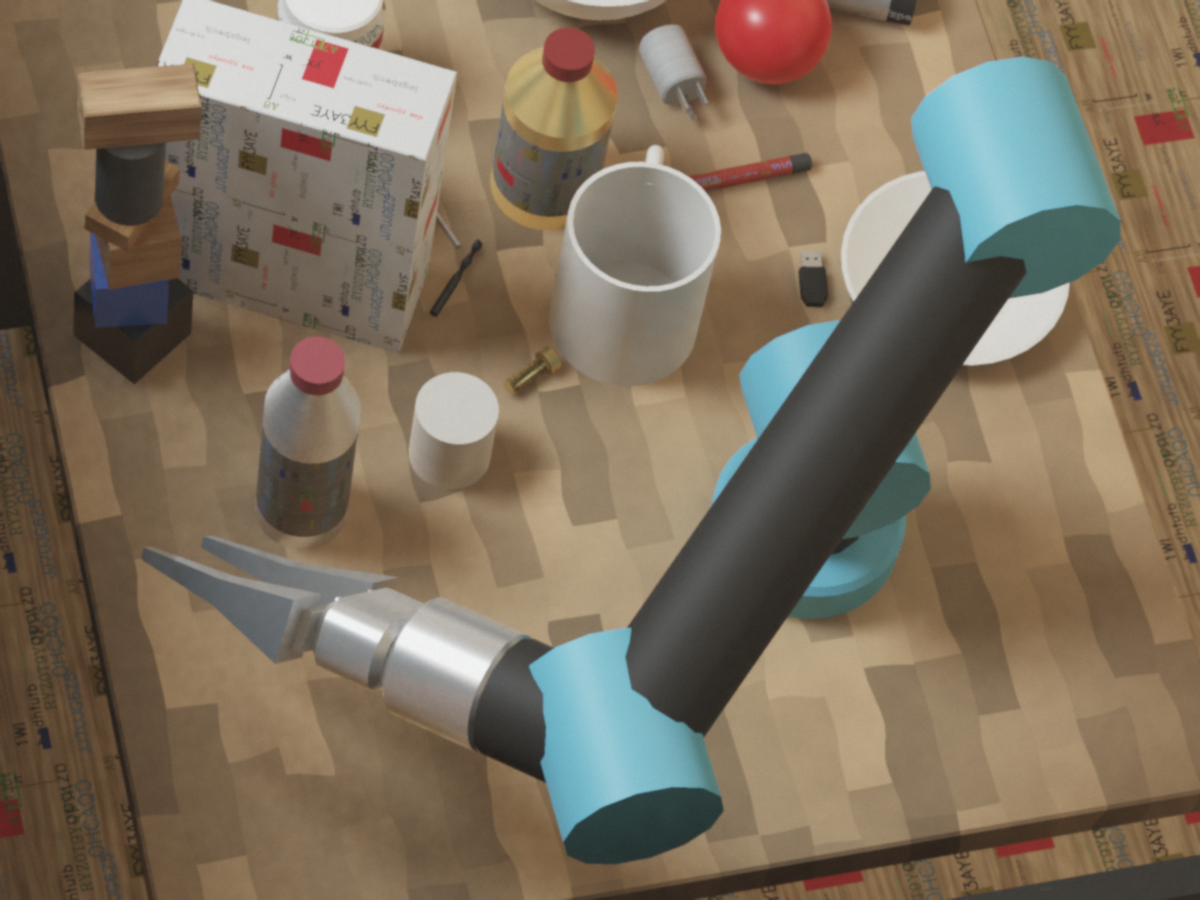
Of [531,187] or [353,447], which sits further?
[531,187]

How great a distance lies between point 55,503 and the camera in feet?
11.190

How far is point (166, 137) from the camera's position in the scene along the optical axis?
2.454 metres

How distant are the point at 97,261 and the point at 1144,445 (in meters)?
1.224

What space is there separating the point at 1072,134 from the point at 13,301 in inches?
52.82

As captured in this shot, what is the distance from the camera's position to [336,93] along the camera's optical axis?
8.194ft

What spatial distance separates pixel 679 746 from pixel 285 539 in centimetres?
37.9

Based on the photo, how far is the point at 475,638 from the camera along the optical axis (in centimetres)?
233.6

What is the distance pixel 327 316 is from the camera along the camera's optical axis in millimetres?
2645

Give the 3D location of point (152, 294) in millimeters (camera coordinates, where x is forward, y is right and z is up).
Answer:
(2565, -256, 89)

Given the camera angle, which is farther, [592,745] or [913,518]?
[913,518]

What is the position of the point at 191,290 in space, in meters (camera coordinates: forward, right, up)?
(2.608, -0.238, 0.093)

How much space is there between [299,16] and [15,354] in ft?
2.914

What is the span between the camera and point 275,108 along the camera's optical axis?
97.95 inches

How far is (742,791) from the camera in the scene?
2538mm

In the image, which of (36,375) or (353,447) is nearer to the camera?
(353,447)

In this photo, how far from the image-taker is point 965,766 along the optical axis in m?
2.562
